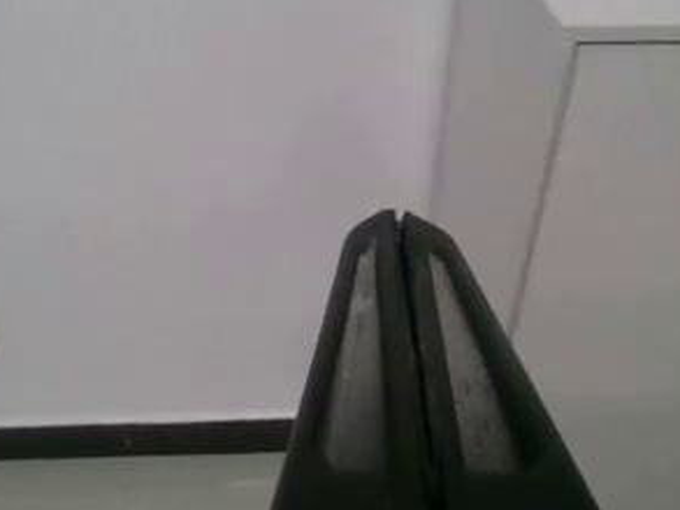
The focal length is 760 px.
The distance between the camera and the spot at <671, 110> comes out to 43.2 cm.
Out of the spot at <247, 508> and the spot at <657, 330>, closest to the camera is the spot at <657, 330>.
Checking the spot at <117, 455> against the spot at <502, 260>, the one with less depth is the spot at <502, 260>.
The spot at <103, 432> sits 100.6 cm from the camera.
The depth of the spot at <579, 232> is 48.4 cm.
